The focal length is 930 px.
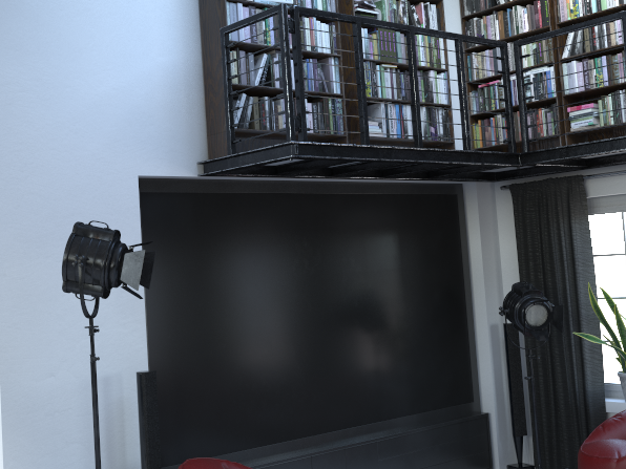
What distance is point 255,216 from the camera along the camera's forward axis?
658 cm

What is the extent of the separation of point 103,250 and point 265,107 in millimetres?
1909

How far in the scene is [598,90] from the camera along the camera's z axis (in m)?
7.28

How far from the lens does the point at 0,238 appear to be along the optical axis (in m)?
5.15

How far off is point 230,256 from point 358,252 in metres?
1.25

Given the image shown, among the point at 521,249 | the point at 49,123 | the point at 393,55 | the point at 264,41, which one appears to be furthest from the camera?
the point at 521,249

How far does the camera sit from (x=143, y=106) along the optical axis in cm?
586

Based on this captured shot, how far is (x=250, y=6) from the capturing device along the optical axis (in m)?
6.18

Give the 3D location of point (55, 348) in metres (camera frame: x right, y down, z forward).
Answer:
(-1.50, 0.67, 5.34)

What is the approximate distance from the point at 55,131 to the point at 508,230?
168 inches

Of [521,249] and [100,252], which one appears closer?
[100,252]

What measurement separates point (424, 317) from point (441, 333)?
24 centimetres

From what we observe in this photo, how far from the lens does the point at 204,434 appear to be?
20.2 ft

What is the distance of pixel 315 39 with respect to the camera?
656cm

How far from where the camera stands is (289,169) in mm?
6412

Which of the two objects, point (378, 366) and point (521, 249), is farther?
point (521, 249)

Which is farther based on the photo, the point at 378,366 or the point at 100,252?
the point at 378,366

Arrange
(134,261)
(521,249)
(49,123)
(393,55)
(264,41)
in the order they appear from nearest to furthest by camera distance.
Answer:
1. (134,261)
2. (49,123)
3. (264,41)
4. (393,55)
5. (521,249)

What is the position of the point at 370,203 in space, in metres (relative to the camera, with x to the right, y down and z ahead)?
(0.45, -0.25, 7.37)

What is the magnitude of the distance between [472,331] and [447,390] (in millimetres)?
587

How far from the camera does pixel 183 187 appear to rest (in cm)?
617

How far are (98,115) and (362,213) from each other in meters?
2.46

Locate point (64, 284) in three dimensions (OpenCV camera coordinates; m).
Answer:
(-1.29, 0.26, 4.78)
